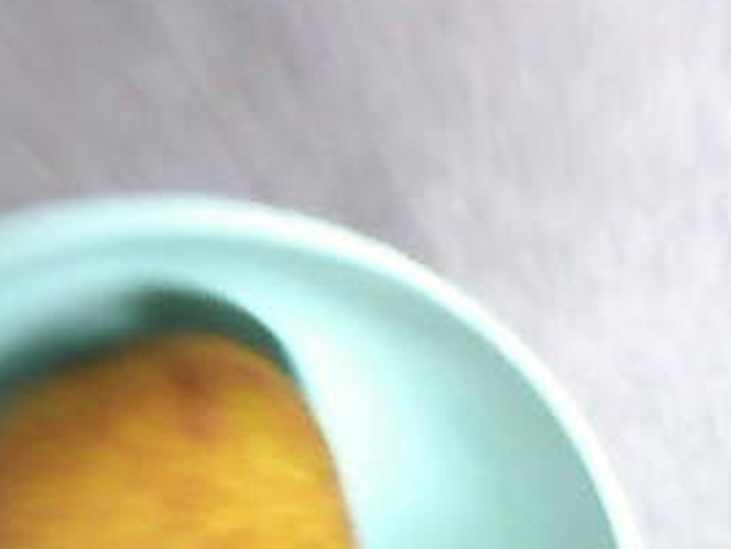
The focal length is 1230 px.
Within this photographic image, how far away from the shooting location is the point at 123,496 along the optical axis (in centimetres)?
15.7

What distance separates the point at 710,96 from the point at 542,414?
2.89 inches

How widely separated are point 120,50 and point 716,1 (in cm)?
9.6

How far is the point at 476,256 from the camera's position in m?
0.207

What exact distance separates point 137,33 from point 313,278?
0.049 m

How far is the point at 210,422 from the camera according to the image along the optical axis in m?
0.161

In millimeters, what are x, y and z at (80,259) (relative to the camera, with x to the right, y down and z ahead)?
(-44, -2, 187)

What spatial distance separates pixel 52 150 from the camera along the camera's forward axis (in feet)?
0.633

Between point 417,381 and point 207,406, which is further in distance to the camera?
point 417,381

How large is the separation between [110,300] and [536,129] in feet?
0.244

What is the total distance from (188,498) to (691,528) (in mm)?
101

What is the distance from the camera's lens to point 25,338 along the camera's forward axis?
0.190 meters

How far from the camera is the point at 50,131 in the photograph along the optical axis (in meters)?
0.192

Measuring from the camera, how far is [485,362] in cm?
17.2

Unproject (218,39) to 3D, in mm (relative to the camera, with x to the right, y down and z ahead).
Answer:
(-23, -37, 196)

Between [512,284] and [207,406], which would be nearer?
[207,406]

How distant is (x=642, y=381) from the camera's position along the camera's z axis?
0.214 metres

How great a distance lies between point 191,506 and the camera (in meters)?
0.158

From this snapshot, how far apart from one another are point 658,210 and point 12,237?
106 mm

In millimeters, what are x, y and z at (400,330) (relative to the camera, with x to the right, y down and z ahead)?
(5, 8, 187)
